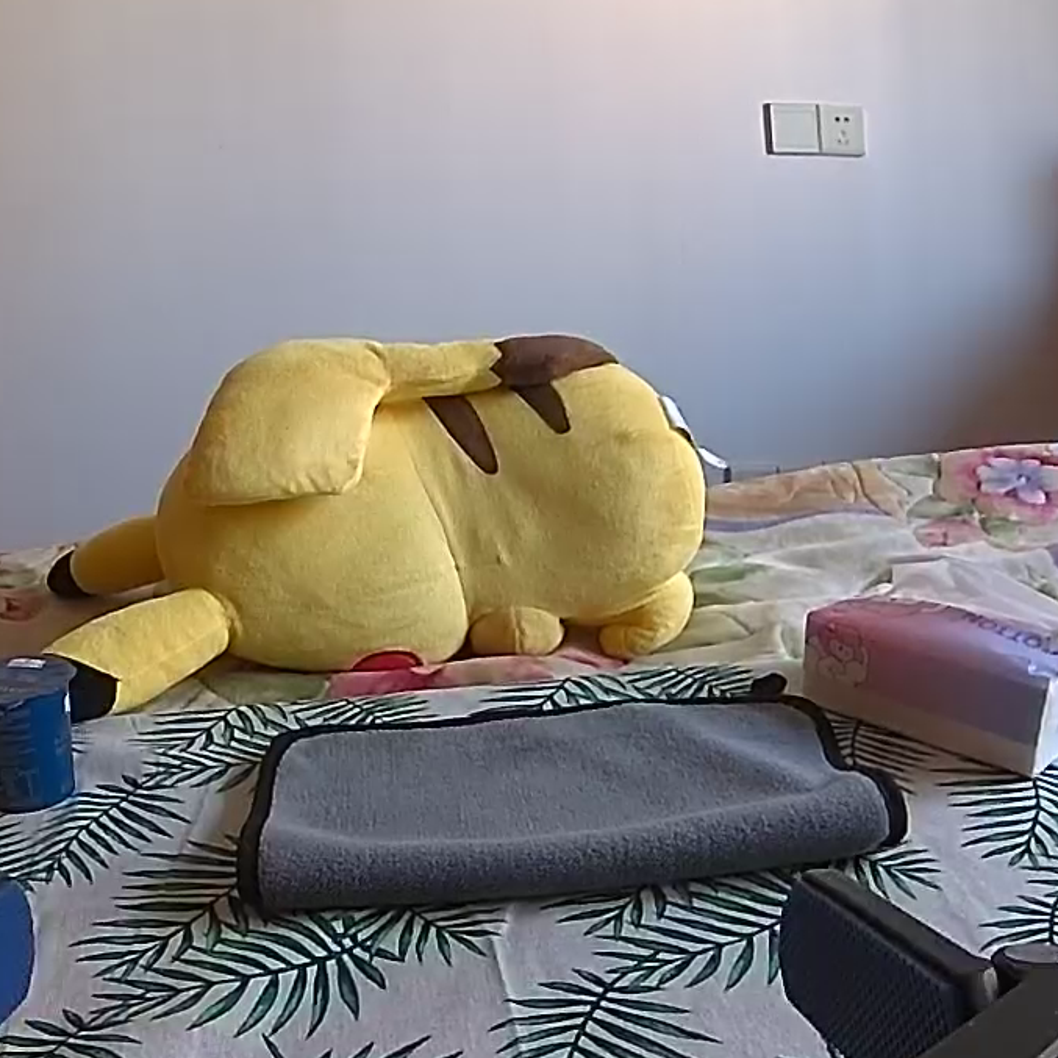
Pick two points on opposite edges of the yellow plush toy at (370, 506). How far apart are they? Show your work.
Real span: about 21.0 cm
Edges: (353, 340), (386, 651)
Span in pixels = sqrt((386 - 353)^2 + (651 - 340)^2) = 313 px
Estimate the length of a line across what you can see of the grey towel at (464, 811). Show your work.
Real span: about 27.2 cm
Edges: (245, 830), (872, 776)
Span in pixels = sqrt((872 - 245)^2 + (830 - 776)^2) = 629 px
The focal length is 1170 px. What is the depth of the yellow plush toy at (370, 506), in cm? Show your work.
Distance = focal length * real span / span in pixels = 1170 * 21.0 / 313 = 78.5 cm
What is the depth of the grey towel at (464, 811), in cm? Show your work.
Distance = focal length * real span / span in pixels = 1170 * 27.2 / 629 = 50.6 cm
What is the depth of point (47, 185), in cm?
161.4
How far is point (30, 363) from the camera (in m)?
1.700
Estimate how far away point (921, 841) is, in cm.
48.1
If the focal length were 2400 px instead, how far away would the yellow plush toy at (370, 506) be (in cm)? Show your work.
Distance = focal length * real span / span in pixels = 2400 * 21.0 / 313 = 161.0 cm
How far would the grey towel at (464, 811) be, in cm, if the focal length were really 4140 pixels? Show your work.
Distance = focal length * real span / span in pixels = 4140 * 27.2 / 629 = 179.0 cm
